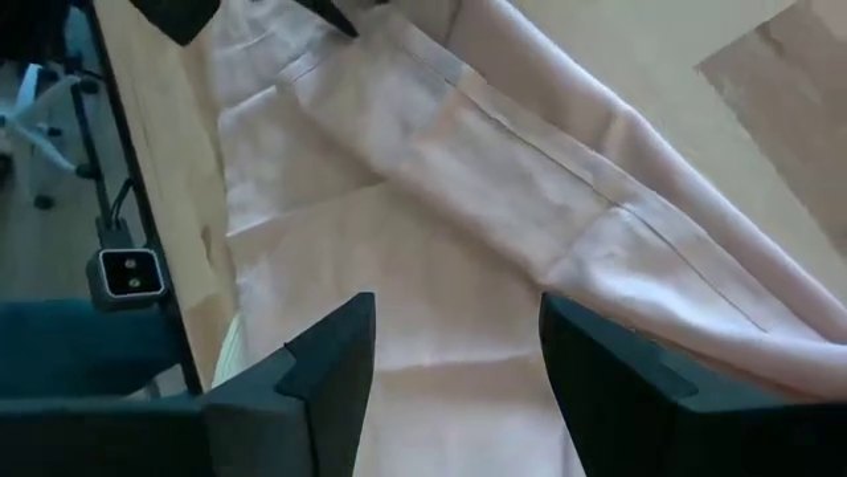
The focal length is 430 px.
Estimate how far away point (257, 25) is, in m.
0.34
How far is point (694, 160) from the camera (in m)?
0.20
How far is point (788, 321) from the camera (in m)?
0.18
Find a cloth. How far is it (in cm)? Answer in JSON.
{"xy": [454, 183], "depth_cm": 25.3}
